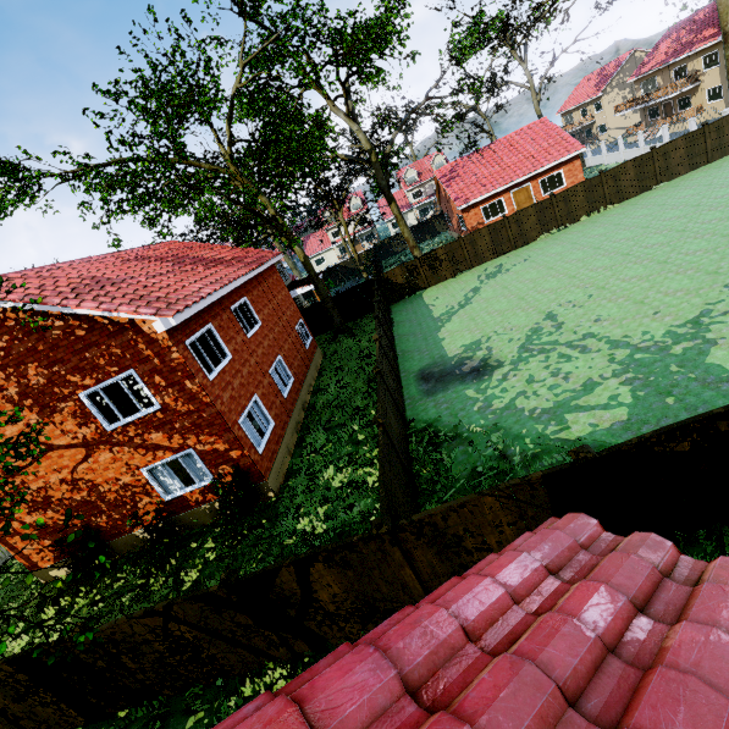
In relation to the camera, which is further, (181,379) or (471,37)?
(471,37)

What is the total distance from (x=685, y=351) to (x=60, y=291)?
17.6 m

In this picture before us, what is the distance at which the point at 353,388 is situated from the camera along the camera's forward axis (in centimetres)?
1770

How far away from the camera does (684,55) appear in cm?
3790

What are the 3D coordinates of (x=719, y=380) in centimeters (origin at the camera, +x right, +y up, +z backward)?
(855, -38, -923)

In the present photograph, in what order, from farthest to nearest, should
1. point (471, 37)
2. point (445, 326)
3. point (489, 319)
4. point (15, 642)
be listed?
point (471, 37), point (445, 326), point (489, 319), point (15, 642)

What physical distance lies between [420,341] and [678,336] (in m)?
10.8

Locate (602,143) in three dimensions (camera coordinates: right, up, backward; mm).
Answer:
(25291, 23482, -40456)

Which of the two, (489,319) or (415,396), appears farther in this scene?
(489,319)

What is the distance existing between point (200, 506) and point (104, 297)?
731 cm

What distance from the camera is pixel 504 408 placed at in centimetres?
1201

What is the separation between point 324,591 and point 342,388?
1147 cm

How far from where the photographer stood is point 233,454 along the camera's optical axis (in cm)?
1264

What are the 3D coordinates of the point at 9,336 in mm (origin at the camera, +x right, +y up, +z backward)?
(-9993, 803, -11199)

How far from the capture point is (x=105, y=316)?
1092 cm

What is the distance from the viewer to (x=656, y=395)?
973cm

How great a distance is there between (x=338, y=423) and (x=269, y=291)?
336 inches

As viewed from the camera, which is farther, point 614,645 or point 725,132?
point 725,132

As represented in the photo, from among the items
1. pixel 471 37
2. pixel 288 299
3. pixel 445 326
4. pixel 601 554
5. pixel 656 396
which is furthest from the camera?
pixel 471 37

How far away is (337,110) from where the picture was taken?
3099 cm

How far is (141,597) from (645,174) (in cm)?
3447

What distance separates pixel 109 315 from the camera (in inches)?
417

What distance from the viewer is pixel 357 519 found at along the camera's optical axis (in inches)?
415
